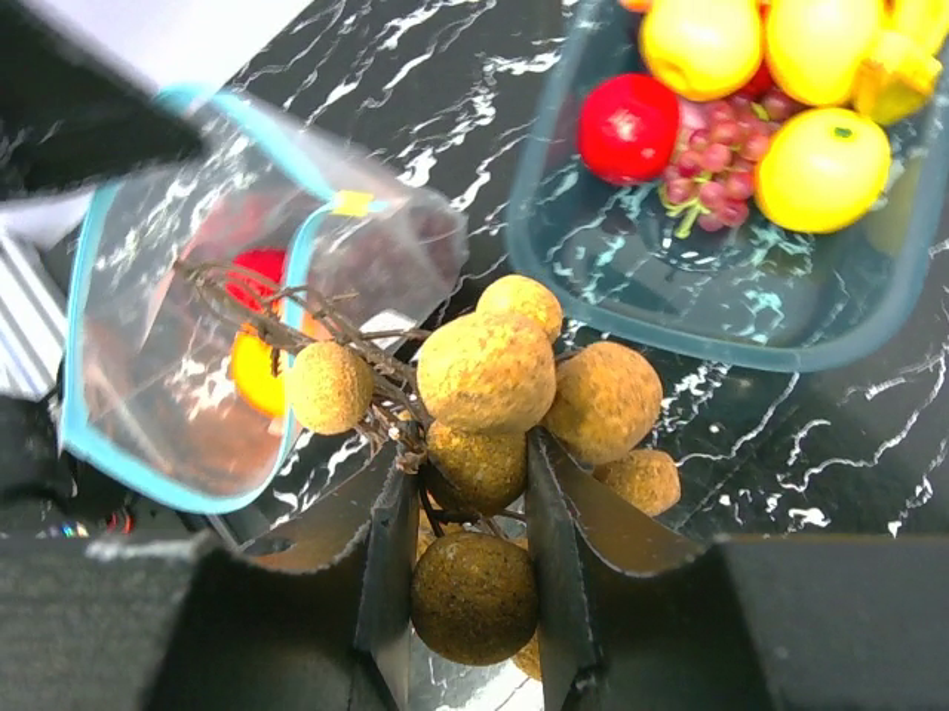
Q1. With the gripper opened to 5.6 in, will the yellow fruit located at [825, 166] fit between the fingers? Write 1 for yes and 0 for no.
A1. 1

